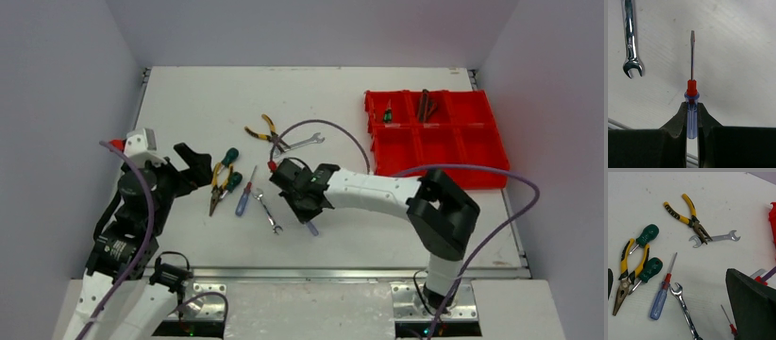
### what's the side-to-side gap from the fingers to the silver wrench at (x=687, y=316)
Tell me briefly.
Estimate: 1.2 in right.

### Find the distance between the silver wrench at (x=687, y=316) and the camera. Tell me briefly.
16.2 in or so.

